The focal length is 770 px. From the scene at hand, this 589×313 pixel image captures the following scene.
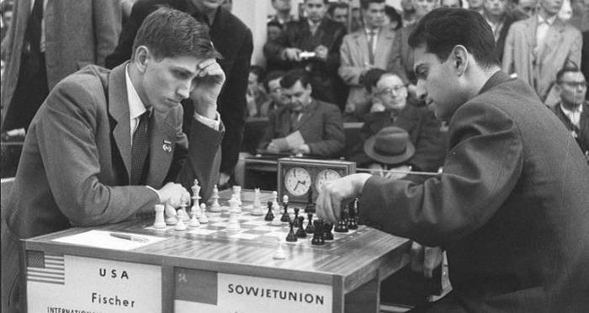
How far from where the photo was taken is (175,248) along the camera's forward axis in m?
2.27

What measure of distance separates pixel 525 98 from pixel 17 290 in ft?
6.00

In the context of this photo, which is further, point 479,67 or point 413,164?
point 413,164

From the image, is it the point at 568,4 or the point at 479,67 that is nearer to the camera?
the point at 479,67

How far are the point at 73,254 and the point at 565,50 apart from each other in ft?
16.4

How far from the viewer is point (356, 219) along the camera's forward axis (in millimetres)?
2707

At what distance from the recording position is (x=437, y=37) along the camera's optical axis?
7.67ft

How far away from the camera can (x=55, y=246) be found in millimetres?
2299

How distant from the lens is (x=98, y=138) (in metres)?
2.69

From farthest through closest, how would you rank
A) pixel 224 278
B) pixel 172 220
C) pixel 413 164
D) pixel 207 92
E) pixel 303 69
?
pixel 303 69
pixel 413 164
pixel 207 92
pixel 172 220
pixel 224 278

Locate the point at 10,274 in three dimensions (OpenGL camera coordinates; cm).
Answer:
(-105, -44, -285)

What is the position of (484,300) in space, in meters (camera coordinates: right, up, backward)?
(0.54, -0.41, -2.21)

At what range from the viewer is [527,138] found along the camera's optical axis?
2145mm

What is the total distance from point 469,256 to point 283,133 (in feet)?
14.1

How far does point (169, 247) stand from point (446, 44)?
40.5 inches

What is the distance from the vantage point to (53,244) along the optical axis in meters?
2.30

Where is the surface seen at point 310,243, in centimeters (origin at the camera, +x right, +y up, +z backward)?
(5, -27, -240)

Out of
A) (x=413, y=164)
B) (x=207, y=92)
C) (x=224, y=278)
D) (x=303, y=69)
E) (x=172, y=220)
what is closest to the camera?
(x=224, y=278)

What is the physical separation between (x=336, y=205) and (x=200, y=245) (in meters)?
0.43

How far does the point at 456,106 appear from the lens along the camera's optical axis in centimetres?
241

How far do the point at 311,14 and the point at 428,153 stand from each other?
238 cm

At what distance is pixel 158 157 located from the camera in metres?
2.99

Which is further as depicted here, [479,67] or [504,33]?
[504,33]
